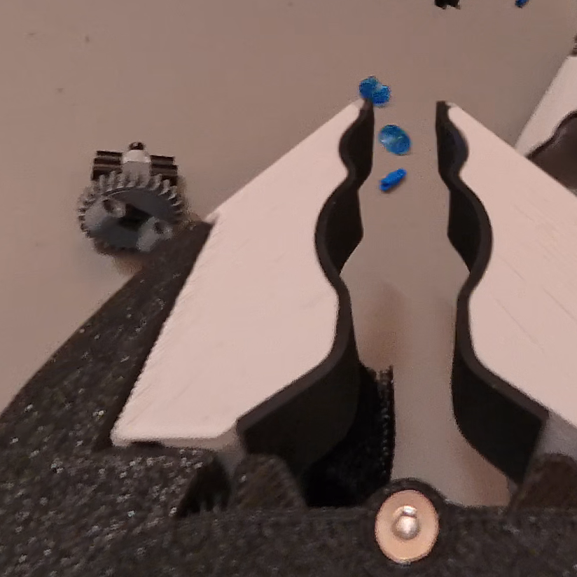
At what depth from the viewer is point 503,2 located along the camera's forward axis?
1.135 feet

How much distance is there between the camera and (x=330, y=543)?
0.057 meters

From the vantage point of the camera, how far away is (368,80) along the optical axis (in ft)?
0.849

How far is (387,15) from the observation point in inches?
11.59

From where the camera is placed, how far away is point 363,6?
0.291m

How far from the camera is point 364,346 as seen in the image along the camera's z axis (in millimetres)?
205
